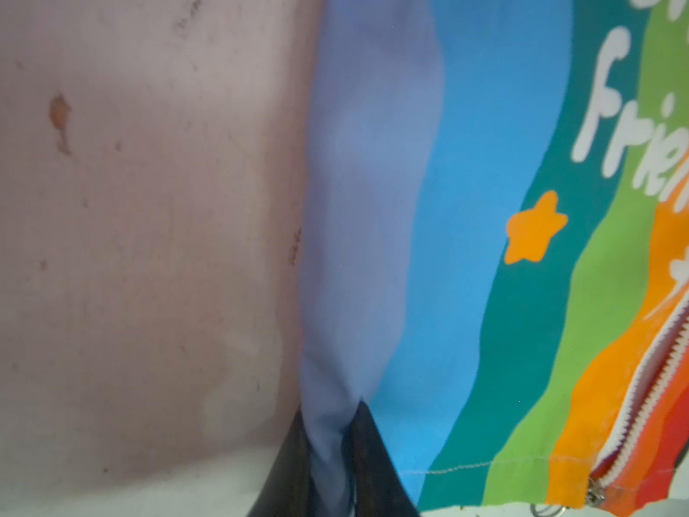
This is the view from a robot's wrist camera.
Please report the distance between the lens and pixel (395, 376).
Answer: 90 mm
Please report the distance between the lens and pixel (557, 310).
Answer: 110 mm
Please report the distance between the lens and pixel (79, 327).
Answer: 66 mm
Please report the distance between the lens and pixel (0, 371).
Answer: 63 mm
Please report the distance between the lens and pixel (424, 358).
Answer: 93 mm
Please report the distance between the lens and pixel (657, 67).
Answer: 91 mm
